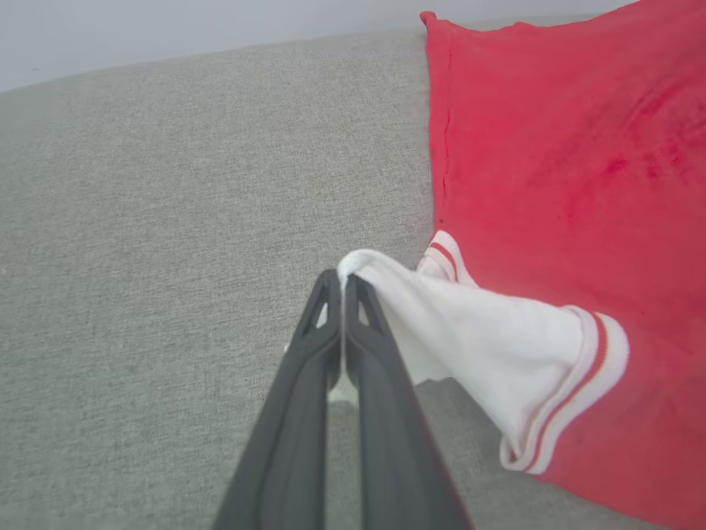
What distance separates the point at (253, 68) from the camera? around 316 mm
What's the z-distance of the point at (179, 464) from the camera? around 146 mm
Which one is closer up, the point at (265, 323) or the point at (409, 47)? the point at (265, 323)
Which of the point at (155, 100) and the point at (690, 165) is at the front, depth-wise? the point at (690, 165)
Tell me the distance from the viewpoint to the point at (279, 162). around 234 mm
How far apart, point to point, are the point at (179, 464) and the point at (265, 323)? around 66 mm
